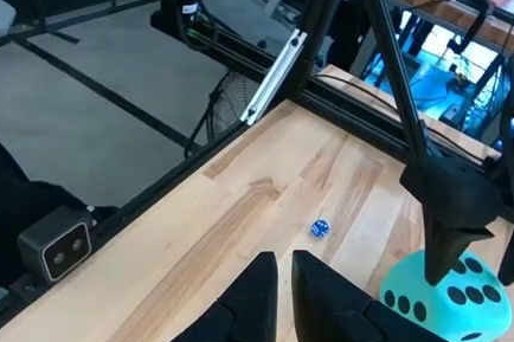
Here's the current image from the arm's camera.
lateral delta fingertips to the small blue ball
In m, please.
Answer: right 0.063
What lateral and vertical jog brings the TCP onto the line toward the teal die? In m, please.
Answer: right 0.156, down 0.132
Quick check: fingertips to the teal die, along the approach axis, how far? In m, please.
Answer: 0.166
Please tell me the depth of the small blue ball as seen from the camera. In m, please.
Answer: 0.433
